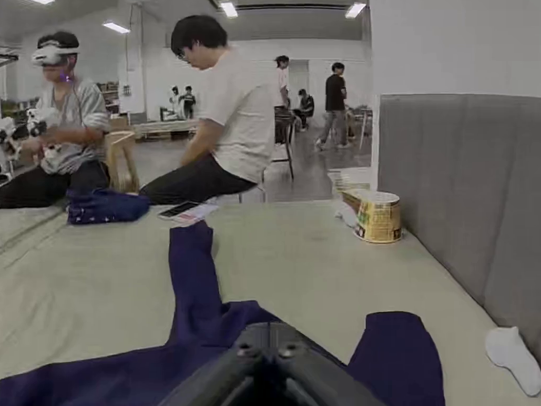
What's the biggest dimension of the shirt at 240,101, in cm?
47.5
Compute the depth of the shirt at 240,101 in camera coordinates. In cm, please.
111.1
